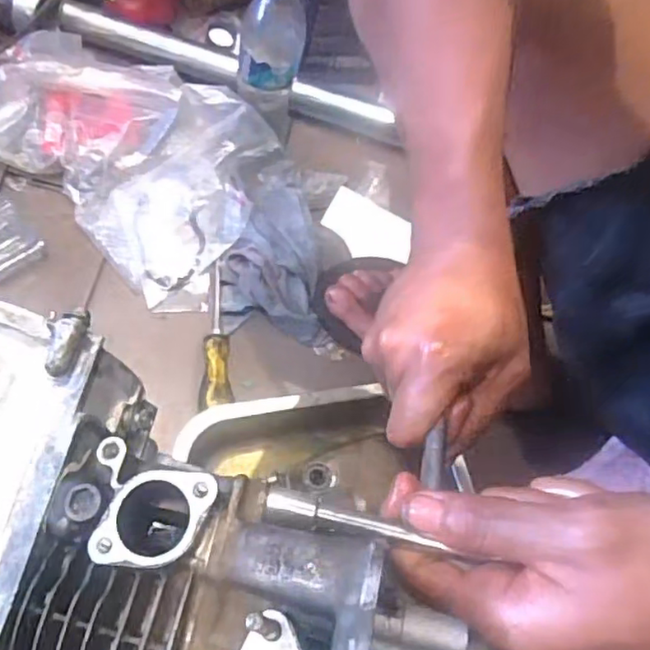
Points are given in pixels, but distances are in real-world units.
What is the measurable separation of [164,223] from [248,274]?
11.9cm

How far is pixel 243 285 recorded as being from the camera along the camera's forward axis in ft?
2.156

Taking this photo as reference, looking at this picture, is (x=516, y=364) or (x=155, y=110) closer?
(x=516, y=364)

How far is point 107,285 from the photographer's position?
65.5 cm

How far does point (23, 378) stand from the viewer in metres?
0.247

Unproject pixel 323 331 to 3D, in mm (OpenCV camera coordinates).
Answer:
(-7, 9, 663)

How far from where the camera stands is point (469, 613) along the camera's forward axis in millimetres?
224

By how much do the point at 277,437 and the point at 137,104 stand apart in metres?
0.389

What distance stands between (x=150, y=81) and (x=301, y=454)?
439mm

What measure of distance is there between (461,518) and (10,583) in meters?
0.171

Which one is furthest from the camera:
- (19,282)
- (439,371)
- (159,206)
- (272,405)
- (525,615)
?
(159,206)

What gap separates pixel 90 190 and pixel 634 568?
62.7 cm

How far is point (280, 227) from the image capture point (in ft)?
2.145

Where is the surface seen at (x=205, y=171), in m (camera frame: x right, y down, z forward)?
(-0.129, -0.157, 0.637)

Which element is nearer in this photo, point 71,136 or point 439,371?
point 439,371

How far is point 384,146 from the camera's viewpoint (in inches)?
32.38

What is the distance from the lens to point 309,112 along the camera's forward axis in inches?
31.14

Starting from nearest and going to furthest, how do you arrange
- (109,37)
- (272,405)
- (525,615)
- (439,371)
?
1. (525,615)
2. (439,371)
3. (272,405)
4. (109,37)

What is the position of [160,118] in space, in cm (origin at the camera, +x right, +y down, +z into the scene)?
(-18.3, -22.2, 66.4)

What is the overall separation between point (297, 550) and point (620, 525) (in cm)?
10.4

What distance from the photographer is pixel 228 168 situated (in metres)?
0.652

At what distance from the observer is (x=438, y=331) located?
0.292 metres

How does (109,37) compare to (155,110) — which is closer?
(155,110)
